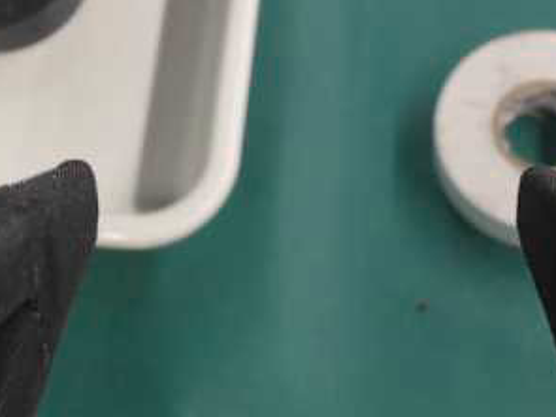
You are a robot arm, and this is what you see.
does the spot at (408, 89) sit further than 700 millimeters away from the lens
Nope
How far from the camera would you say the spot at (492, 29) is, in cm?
Approx. 45 centimeters
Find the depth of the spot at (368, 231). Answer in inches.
Approx. 17 inches
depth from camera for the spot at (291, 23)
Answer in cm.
Approx. 46 centimeters
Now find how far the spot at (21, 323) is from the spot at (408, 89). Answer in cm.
Approx. 32 centimeters
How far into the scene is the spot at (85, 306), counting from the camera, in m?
Approx. 0.43 meters
